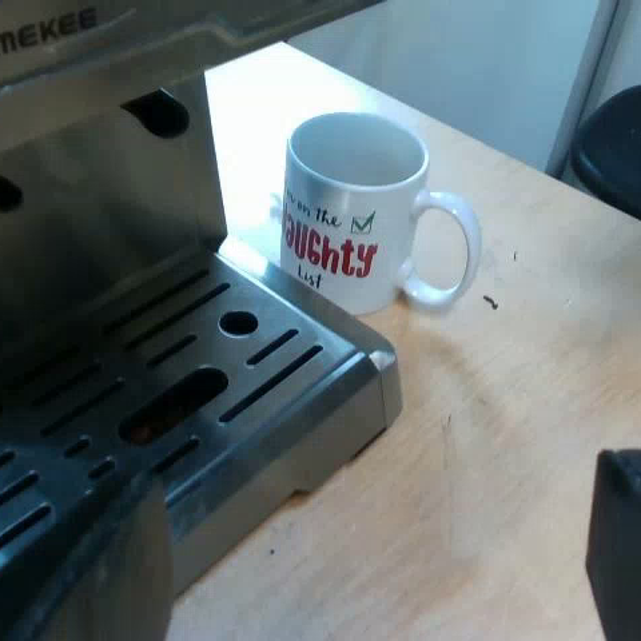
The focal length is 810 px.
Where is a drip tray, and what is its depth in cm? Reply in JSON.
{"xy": [203, 379], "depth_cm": 36.8}
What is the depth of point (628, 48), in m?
1.220
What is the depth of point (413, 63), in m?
1.433
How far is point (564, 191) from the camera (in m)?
0.617
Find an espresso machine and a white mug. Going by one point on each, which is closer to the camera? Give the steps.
Espresso machine: pixel (128, 394), depth: about 35.2 cm
White mug: pixel (354, 200), depth: about 42.6 cm
Depths: 35.2 < 42.6
Closer to the camera: espresso machine
